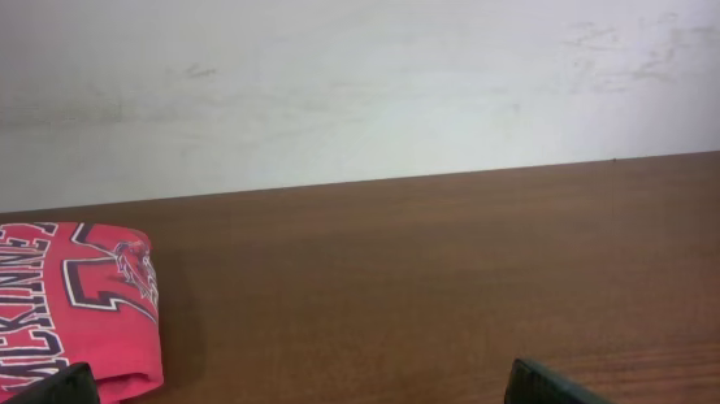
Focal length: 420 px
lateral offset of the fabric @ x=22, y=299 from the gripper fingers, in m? 0.191 m to the left, more or less.
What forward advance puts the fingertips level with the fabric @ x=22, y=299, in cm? Roughly 16.3 cm ahead of the tips.
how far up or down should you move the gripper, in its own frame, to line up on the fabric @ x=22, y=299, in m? The gripper should go 0.091 m down.
